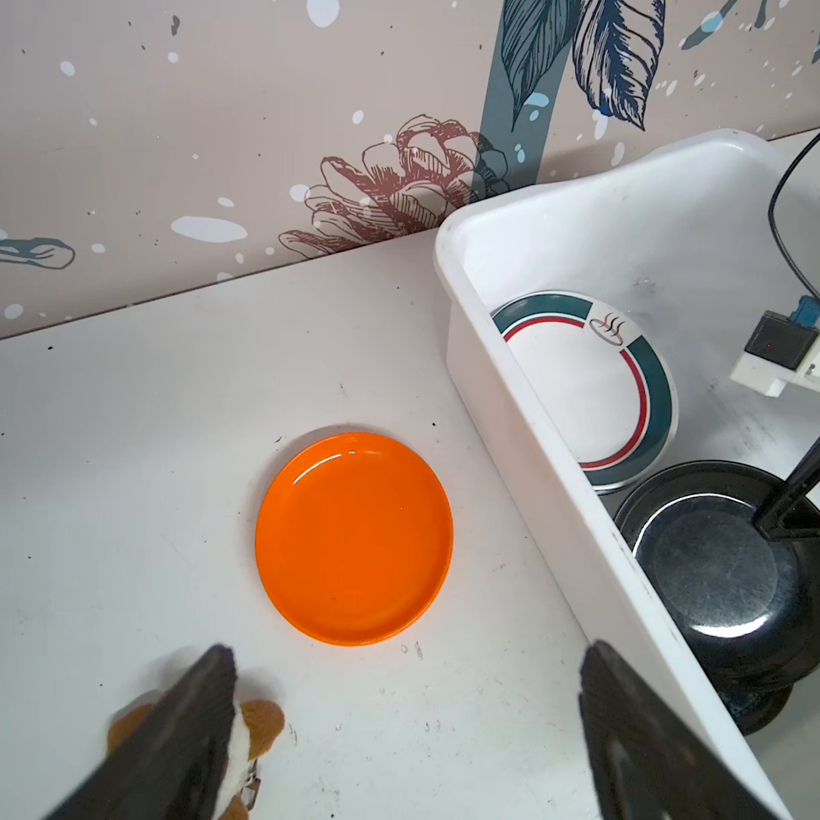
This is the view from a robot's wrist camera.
**Question:** Can I get the width of the orange plate at (352, 534)? No need to be exact. Say it as you would aloud.
**Answer:** Fifteen centimetres

**Question:** Not the pixel distance, the real one: how far is the orange plate at (352, 534) from the black plate at (758, 599)? No need to be exact. Say it as you would aloud.
**Answer:** Thirty centimetres

**Question:** What is the depth value of the plush toy at (261, 721)? No need to be exact. Say it as you would aloud.
**Answer:** Thirty centimetres

